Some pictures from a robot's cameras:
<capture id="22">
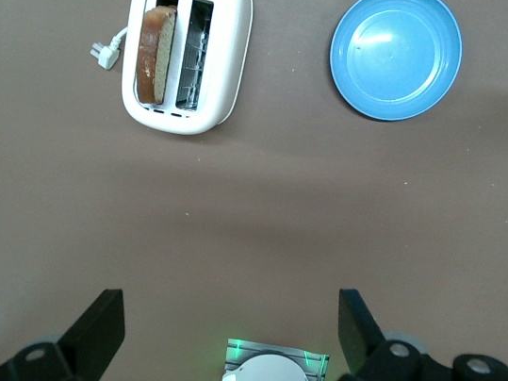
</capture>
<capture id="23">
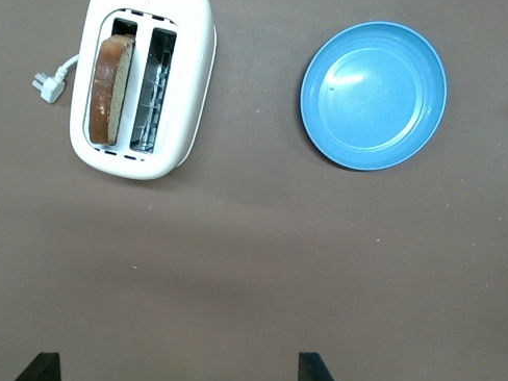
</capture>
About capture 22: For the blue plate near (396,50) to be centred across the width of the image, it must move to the left.
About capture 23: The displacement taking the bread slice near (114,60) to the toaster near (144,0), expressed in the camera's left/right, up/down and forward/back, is 22 mm right, 75 mm up and 37 mm forward.
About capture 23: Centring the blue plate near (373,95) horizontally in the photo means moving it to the left.
